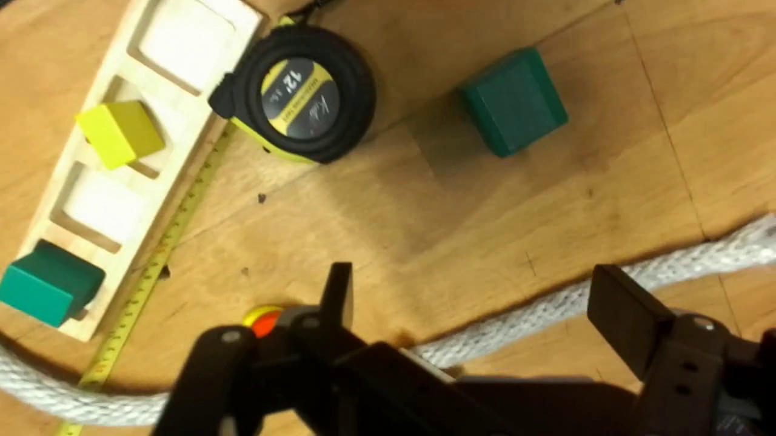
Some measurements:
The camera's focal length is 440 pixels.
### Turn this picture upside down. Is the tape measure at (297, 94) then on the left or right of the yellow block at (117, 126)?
Left

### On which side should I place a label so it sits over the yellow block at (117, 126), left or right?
Left

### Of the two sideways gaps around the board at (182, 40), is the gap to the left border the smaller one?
Yes

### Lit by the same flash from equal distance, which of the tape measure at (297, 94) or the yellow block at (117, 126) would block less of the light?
The yellow block

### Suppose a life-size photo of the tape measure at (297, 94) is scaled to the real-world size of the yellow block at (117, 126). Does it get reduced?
Yes

